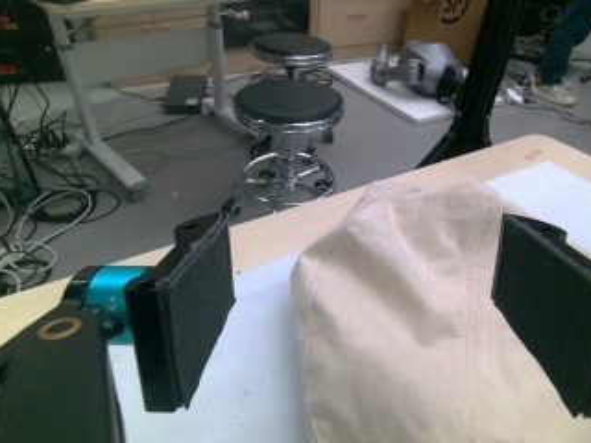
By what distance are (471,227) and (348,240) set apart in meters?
0.096

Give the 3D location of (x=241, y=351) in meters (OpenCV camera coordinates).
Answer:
(-0.034, 0.082, 0.255)

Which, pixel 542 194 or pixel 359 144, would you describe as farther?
pixel 359 144

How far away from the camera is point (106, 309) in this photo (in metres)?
0.077

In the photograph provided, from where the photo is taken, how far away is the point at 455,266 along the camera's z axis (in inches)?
10.62

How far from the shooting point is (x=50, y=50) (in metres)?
2.182

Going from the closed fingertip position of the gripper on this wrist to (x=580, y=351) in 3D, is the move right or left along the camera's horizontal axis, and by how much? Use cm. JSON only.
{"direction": "right", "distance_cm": 3.5}

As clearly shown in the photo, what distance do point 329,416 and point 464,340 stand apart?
9.8cm

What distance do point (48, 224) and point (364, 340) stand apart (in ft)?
4.615

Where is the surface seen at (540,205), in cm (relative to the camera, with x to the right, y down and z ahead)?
(24.7, -1.6, 38.5)

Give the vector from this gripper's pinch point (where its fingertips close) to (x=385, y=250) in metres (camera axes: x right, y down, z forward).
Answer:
(0.039, 0.011, 0.137)

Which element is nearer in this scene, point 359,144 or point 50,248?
point 50,248

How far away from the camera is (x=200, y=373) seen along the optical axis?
0.084 m

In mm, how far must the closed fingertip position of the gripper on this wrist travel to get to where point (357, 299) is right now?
130

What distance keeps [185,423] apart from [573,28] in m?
2.990

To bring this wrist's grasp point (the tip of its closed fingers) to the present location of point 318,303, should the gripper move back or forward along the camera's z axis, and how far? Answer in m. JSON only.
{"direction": "forward", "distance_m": 0.116}

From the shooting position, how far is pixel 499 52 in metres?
1.135

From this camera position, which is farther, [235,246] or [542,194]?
[542,194]

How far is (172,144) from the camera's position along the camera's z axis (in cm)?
178.5

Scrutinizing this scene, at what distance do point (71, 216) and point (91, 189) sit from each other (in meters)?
0.157

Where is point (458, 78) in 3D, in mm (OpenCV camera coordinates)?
(889, -777, 2108)

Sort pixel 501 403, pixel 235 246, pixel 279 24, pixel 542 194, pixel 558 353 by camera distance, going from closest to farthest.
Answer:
pixel 558 353 → pixel 501 403 → pixel 235 246 → pixel 542 194 → pixel 279 24

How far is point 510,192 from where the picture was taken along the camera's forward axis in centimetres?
40.4

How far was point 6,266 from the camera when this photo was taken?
3.909 feet

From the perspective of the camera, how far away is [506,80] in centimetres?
257.1

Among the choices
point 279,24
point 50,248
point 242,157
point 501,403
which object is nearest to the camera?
point 501,403

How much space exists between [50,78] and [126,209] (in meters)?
1.326
